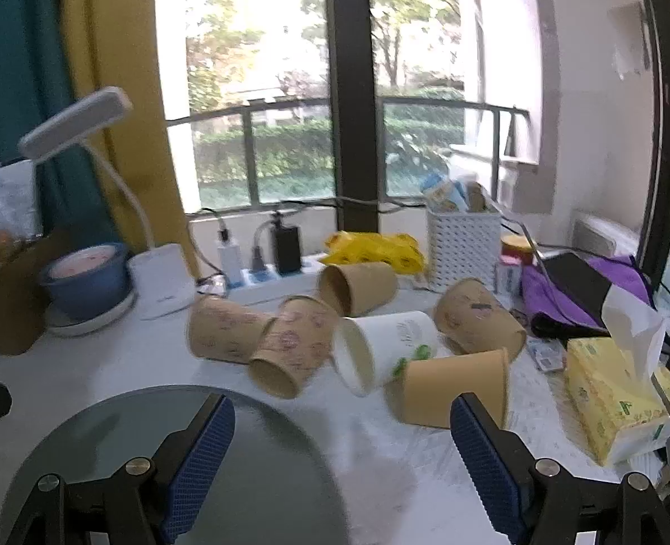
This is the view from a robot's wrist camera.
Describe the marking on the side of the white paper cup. The white cup has a green leaf-like print on its side.
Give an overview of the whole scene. Several paper cups lie on their sides on a white tabletop in front of a window, with the two fingers of a gripper reaching in from the bottom. Around them are a desk lamp, a blue pot, a power strip with chargers, a white basket and a box of tissues. Greenery and a railing can be seen outside.
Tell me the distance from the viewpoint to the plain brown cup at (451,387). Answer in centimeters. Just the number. 23.0
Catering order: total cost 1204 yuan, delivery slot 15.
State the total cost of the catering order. 1204 yuan
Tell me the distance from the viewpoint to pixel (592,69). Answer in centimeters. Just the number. 142.8
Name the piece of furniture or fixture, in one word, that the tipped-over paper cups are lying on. Table
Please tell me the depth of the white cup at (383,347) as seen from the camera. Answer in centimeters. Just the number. 27.4
